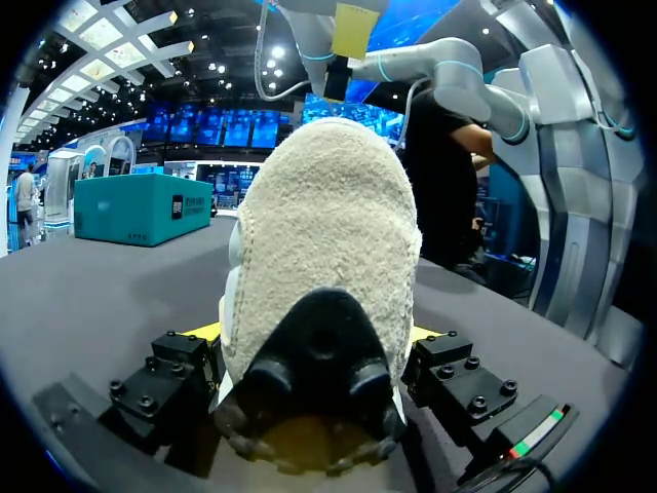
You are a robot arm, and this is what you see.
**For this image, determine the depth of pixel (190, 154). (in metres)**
4.625 metres

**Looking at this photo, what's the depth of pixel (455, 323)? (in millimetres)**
186 millimetres

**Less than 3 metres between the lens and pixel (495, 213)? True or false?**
True

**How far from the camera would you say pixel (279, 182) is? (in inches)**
2.7 inches

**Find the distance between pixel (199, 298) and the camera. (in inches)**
7.3 inches

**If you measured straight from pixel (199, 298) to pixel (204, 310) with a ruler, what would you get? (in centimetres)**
2.7 centimetres

